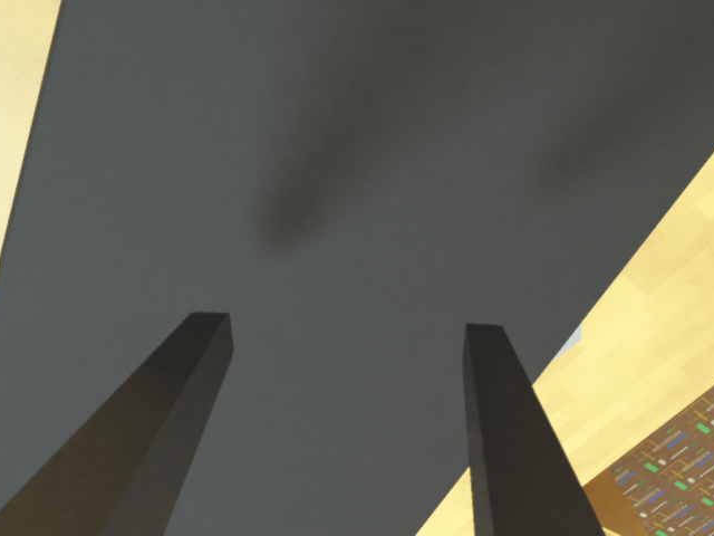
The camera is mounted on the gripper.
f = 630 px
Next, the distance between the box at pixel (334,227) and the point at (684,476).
246.0 cm

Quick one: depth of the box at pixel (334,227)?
12.0 cm

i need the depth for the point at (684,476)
216.1 cm

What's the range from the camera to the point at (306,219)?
11.8 cm

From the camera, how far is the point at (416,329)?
13.9 cm

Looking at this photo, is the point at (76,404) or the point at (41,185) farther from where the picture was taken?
the point at (76,404)

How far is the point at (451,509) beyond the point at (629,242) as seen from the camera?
18.4 cm

